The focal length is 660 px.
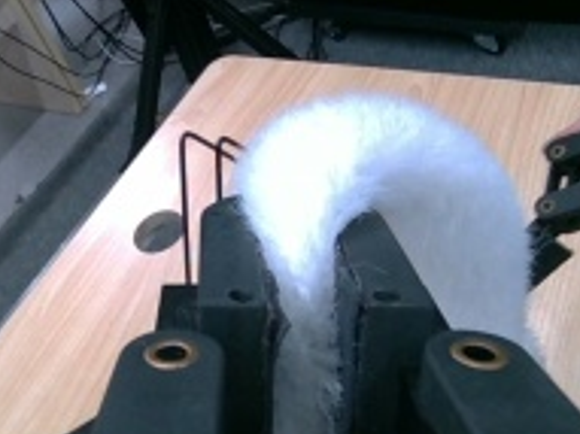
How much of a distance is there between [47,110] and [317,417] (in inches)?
75.72

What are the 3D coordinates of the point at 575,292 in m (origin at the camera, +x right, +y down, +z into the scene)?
(0.190, 0.051, 0.466)

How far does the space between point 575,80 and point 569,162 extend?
1324 millimetres

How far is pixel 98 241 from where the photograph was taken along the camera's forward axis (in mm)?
603

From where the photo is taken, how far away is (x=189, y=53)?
1628 mm

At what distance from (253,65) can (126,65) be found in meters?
1.292

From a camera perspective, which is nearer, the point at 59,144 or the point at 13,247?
the point at 13,247

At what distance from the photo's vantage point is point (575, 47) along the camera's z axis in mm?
1527

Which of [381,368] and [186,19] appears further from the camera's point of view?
[186,19]

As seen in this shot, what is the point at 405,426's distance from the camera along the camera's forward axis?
0.081 m

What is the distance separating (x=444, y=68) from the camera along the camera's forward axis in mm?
1584

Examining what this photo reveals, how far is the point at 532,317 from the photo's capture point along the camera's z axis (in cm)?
46.7

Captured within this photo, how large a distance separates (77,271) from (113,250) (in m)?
0.038

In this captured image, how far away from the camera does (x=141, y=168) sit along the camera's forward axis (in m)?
0.657

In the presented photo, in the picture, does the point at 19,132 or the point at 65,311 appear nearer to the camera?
the point at 65,311

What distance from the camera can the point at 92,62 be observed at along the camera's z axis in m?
1.948

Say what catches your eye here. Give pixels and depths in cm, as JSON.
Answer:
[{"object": "fabric", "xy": [305, 305], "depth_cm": 9.3}]

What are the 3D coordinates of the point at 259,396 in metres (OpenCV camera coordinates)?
(-0.004, 0.022, 0.081)
